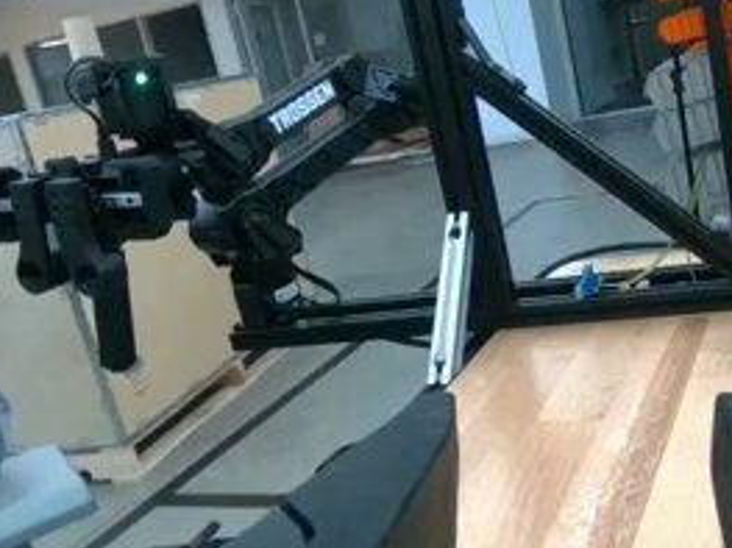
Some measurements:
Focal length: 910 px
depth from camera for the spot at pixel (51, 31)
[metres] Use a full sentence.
The estimated depth of the spot at pixel (51, 31) from the camera is 4.97 m.
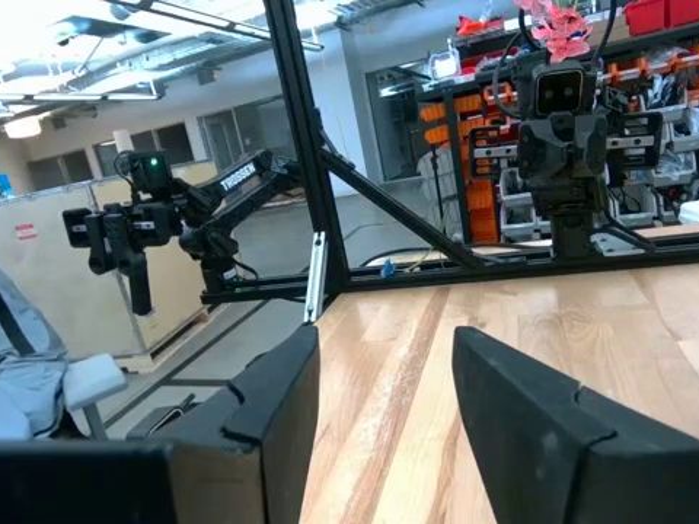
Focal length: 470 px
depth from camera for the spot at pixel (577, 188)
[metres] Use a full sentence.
The estimated depth of the spot at pixel (577, 188) from the camera is 0.64 m.
